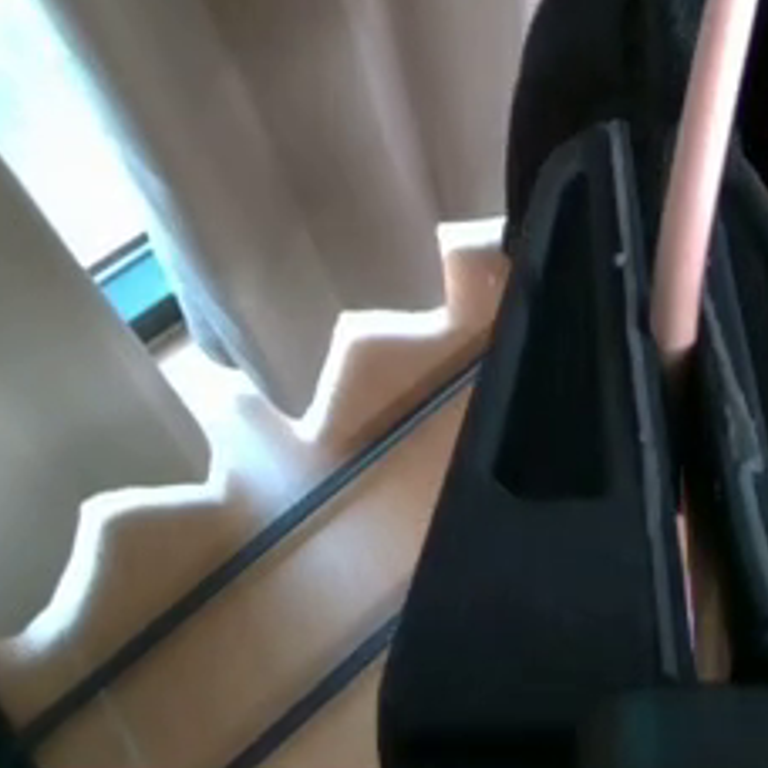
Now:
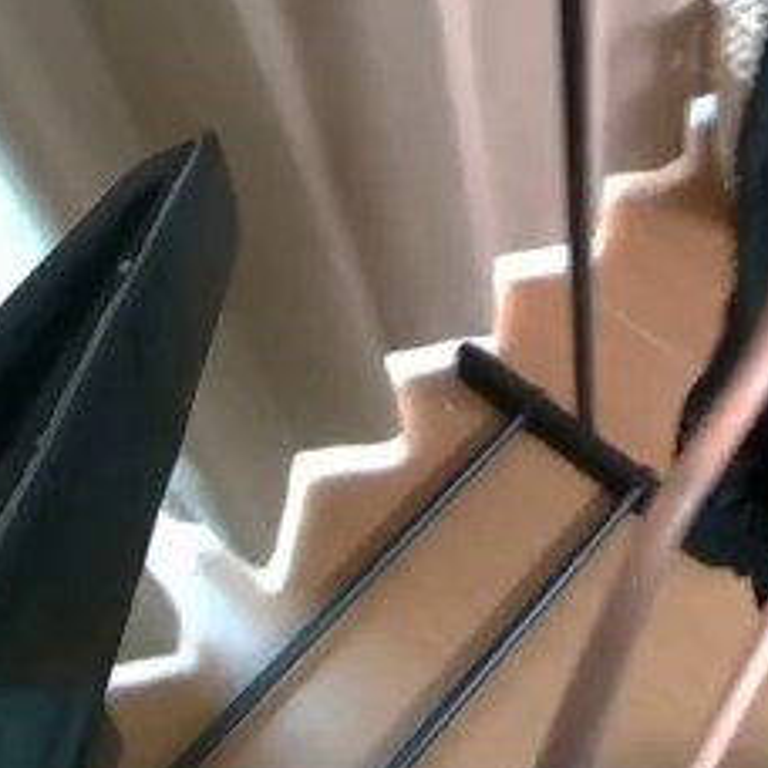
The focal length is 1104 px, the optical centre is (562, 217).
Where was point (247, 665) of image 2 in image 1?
[275, 502]
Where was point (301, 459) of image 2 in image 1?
[344, 319]
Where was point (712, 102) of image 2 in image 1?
out of view
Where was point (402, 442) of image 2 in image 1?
[444, 313]
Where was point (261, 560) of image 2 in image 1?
[297, 411]
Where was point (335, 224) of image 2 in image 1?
[390, 91]
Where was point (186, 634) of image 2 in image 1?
[216, 468]
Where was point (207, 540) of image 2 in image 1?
[245, 385]
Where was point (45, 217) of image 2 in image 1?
[93, 64]
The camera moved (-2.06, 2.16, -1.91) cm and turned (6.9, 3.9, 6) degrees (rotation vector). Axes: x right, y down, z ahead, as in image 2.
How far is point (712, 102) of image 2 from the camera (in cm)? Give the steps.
Match in image 1: out of view, so can't triangulate
Estimated depth: about 148.5 cm
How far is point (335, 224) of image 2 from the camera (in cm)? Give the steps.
Match in image 1: (390, 91)
Lens distortion: small
Without the rotation = (390, 91) rotated by (-6.9, -3.9, -6) degrees = (308, 246)
Disparity in x = 308 - 335 = -27 px
Pixels from centre = 308 - 562 = -254 px
Depth = (focal length * move right - pixels from centre * move ahead) / disparity = (1104 * (-2.06) - (-254) * (-1.91)) / (-27) = (-2274.24 - 485.14) / (-27) = -2759.38 / (-27) = 102.2 cm
